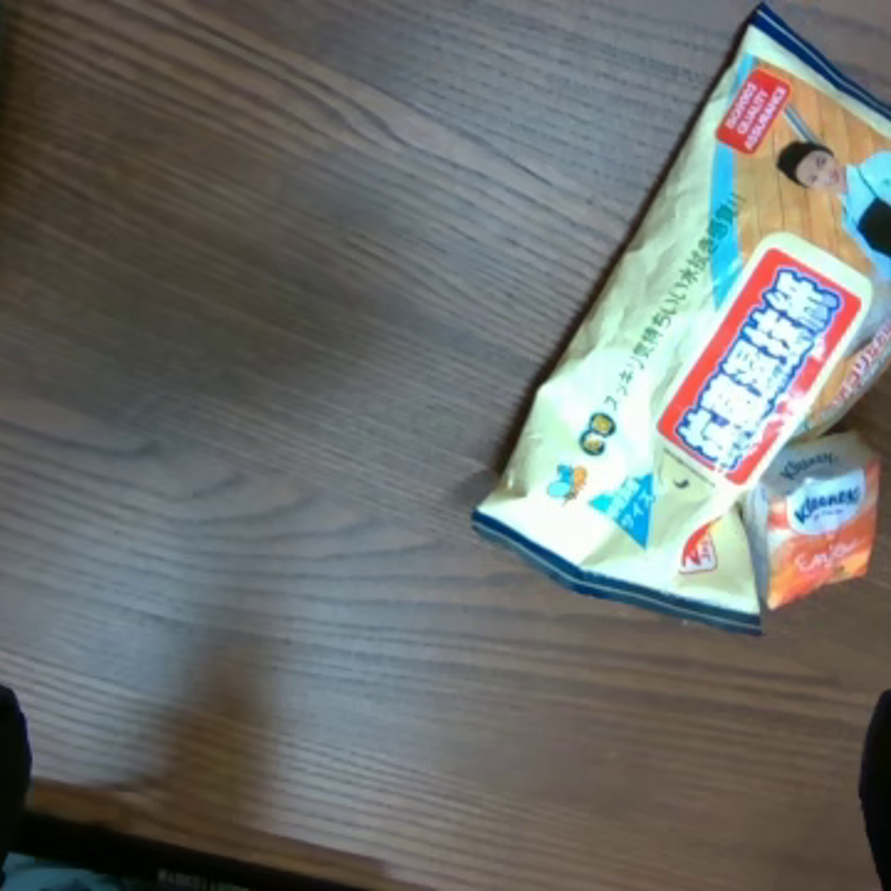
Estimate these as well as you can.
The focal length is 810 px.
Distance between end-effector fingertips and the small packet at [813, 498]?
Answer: I'd put it at 29.3 cm.
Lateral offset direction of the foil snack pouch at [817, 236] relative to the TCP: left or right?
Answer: Right, that's it.
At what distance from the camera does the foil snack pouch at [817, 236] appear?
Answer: Looks like 32.2 cm.
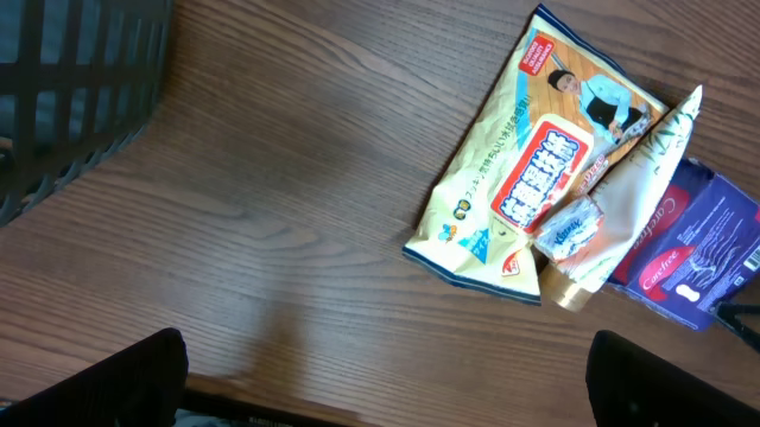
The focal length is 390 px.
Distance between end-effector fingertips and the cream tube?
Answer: I'd put it at 32.2 cm.
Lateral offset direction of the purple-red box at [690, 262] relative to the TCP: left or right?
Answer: Right, that's it.
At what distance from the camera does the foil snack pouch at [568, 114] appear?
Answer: Looks like 32.2 cm.
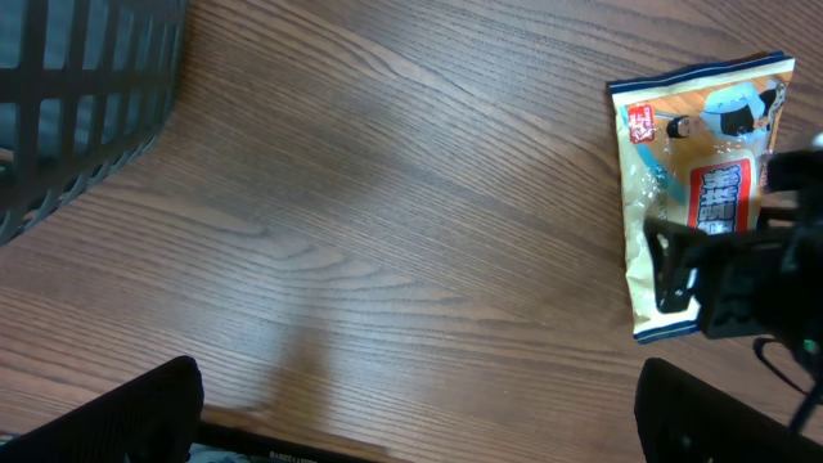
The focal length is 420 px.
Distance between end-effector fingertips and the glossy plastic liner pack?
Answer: I'd put it at 37.2 cm.
